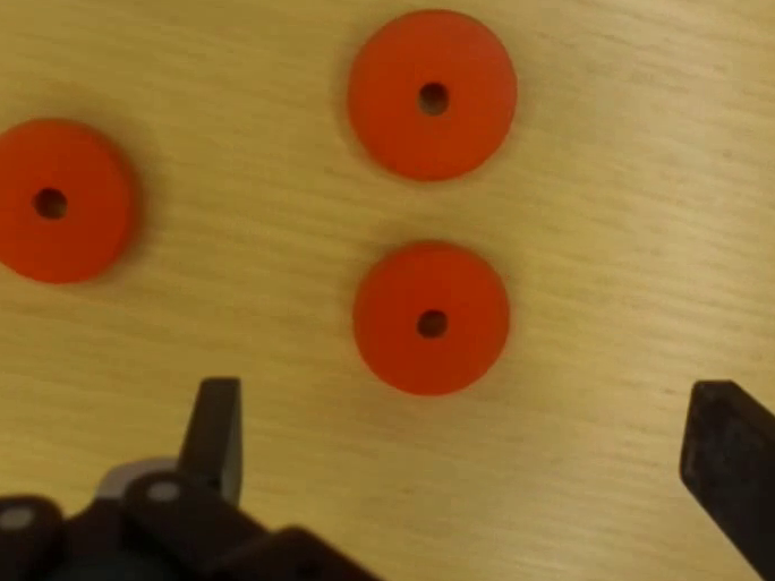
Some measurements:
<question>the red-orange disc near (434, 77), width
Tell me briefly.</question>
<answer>Roughly 3.7 cm.</answer>
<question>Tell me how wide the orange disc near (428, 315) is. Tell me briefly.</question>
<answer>About 3.6 cm.</answer>
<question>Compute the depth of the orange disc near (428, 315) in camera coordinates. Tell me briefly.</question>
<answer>Roughly 19.8 cm.</answer>
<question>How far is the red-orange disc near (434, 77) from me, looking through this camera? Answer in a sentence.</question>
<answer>The red-orange disc near (434, 77) sits about 18.2 cm away.</answer>
